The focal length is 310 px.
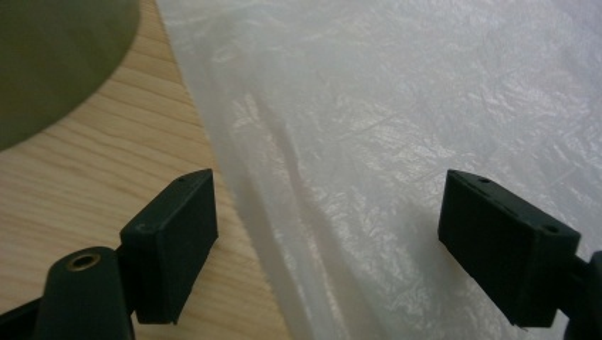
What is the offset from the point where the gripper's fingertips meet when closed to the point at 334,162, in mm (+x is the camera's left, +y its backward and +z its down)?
(-5, -10, -9)

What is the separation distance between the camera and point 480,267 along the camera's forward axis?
77mm

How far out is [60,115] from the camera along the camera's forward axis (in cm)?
12.8

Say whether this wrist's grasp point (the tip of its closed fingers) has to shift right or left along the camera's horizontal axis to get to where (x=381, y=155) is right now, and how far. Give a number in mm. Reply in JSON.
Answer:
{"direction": "right", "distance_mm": 24}

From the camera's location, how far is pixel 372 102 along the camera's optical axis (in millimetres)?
137

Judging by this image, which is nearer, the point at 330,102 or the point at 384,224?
the point at 384,224

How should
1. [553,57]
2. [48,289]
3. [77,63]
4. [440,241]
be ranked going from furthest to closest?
[553,57]
[77,63]
[440,241]
[48,289]

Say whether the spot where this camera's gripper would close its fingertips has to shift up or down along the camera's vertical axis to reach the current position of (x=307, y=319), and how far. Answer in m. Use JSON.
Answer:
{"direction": "down", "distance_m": 0.040}

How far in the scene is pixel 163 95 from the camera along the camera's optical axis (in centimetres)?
13.6

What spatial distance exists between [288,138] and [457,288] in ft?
0.258

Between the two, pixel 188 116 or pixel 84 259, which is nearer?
pixel 84 259

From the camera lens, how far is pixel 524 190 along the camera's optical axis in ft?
0.372

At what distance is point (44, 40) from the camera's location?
0.109 metres

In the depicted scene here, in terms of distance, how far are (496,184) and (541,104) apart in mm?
88

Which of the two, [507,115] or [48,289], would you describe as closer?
[48,289]

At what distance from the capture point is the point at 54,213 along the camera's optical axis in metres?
0.110

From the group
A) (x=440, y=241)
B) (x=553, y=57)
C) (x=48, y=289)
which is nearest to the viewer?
(x=48, y=289)

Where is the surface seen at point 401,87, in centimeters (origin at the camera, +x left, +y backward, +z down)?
(-4.6, -14.1, -3.8)

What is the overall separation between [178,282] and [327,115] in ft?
0.294

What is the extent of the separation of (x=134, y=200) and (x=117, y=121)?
39 mm

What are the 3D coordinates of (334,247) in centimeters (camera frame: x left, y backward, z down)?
(-1.2, -10.6, 2.7)

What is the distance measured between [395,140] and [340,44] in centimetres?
6.0

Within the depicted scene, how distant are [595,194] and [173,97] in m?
0.174

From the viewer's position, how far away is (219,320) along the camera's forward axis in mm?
94

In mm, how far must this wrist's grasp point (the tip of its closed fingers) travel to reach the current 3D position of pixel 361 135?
31

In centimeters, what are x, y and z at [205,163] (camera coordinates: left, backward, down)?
(3.7, -12.0, -0.2)

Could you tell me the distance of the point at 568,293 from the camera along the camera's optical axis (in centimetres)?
6.2
